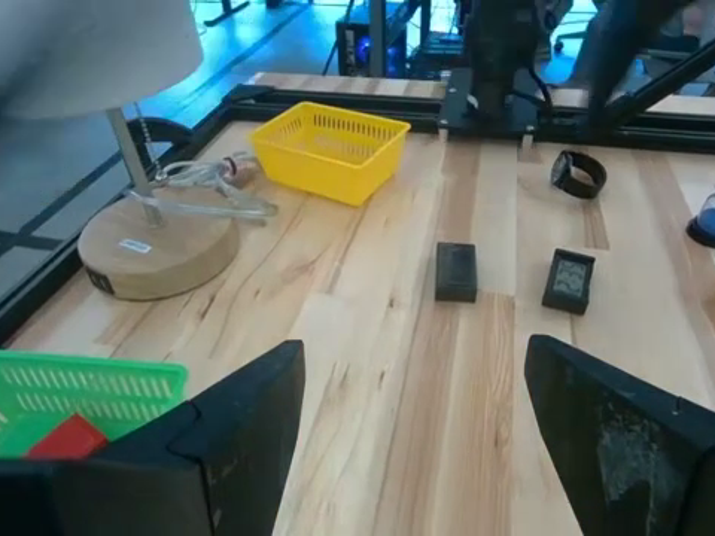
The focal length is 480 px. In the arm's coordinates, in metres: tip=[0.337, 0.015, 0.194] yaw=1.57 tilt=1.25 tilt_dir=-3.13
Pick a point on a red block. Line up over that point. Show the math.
Red block: pixel (73, 439)
Where the gripper would land: below the image
Gap right in the image ≈ -0.209 m
Gap up in the image ≈ 0.097 m
Image right, in the arm's axes = (cos(yaw), sin(yaw)) = (cos(1.57), sin(1.57)) = (0.001, 1.000)
Image up, in the arm's axes = (-sin(yaw), cos(yaw)) = (-1.000, 0.001)
Move = gap right × image right + gap up × image up = -0.209 × (0.001, 1.000) + 0.097 × (-1.000, 0.001) = (-0.097, -0.209) m
Target = tip + move = (0.337, 0.015) + (-0.097, -0.209) = (0.240, -0.194) m
Length of the move = √((-0.097)² + (-0.209)²) = 0.230 m
Lined up to begin with (within 0.02 m)? 0.230 ≥ 0.02, so no
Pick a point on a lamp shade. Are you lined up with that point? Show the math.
Lamp shade: pixel (78, 57)
Where the gripper would land: below the image
Gap right in the image ≈ -0.196 m
Gap up in the image ≈ 0.241 m
Image right, in the arm's axes = (cos(yaw), sin(yaw)) = (cos(1.57), sin(1.57)) = (0.001, 1.000)
Image up, in the arm's axes = (-sin(yaw), cos(yaw)) = (-1.000, 0.001)
Move = gap right × image right + gap up × image up = -0.196 × (0.001, 1.000) + 0.241 × (-1.000, 0.001) = (-0.241, -0.196) m
Target = tip + move = (0.337, 0.015) + (-0.241, -0.196) = (0.096, -0.181) m
Length of the move = √((-0.241)² + (-0.196)²) = 0.311 m
Lined up (within 0.02 m)? 0.311 ≥ 0.02, so no
